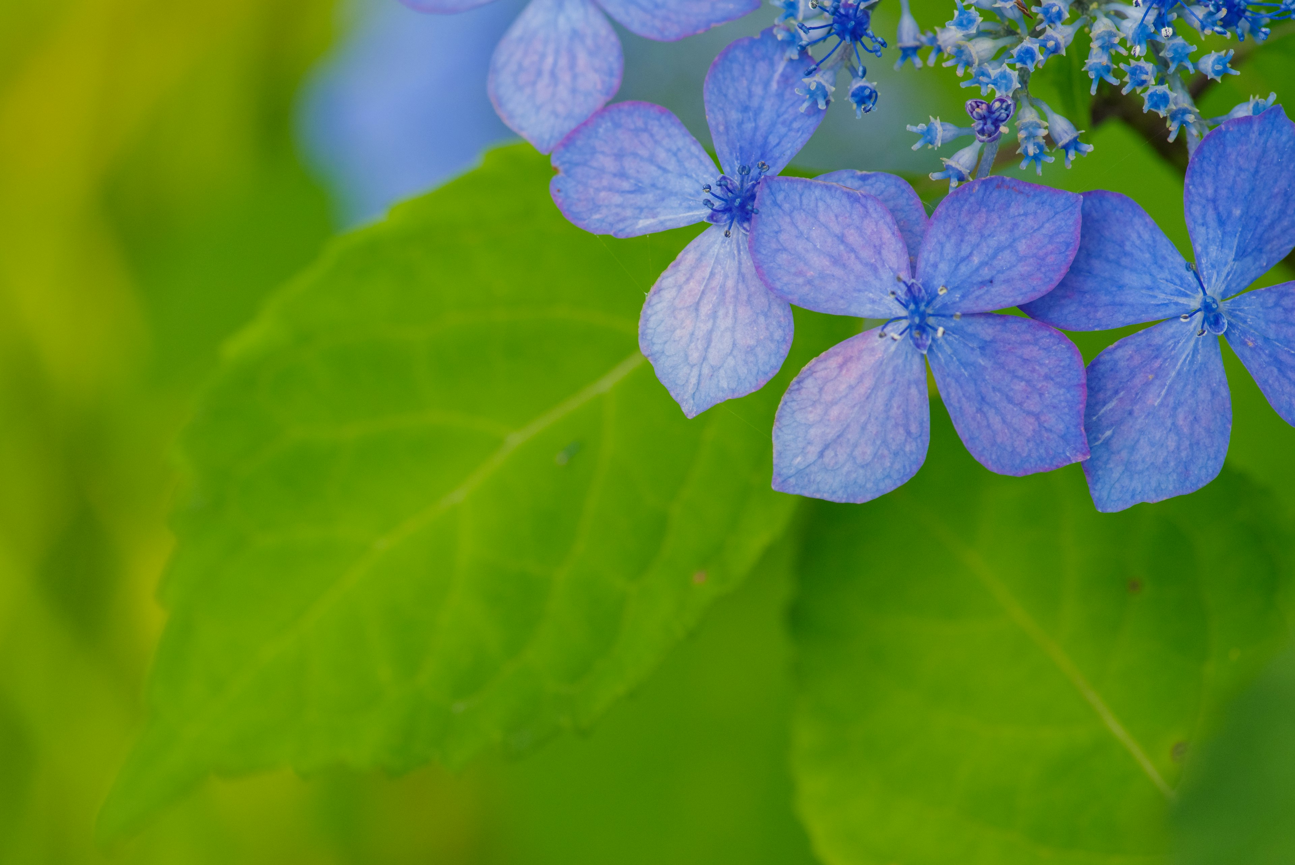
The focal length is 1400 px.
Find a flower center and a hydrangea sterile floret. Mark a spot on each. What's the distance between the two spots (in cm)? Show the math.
Flower center: at (916, 315), depth ~ 11.2 cm
Hydrangea sterile floret: at (688, 188), depth ~ 11.9 cm
Difference in the image plane ~ 2.1 cm
Depth difference = 11.9 - 11.2 = 0.7 cm
Total distance = sqrt(difference in the image plane**2 + depth difference**2) = sqrt(2.1**2 + 0.7**2) = 2.2 cm
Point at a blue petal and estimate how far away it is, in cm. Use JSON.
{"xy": [714, 324], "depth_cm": 11.4}
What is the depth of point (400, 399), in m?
0.160
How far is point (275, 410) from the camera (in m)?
0.162
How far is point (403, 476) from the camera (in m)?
0.160
